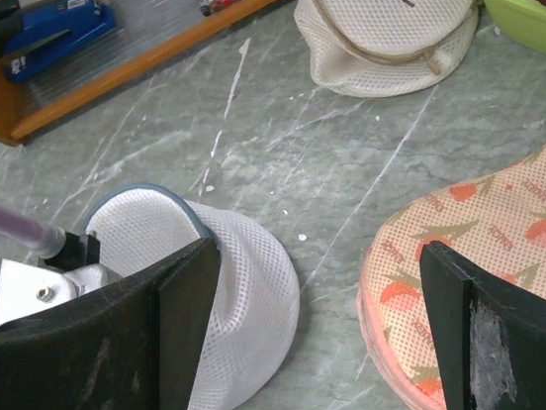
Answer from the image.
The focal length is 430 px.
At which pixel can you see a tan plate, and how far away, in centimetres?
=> I don't see a tan plate.
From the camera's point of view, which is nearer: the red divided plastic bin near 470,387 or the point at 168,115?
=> I don't see the red divided plastic bin anywhere in the frame.
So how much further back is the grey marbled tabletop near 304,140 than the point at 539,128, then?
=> 8.2 centimetres
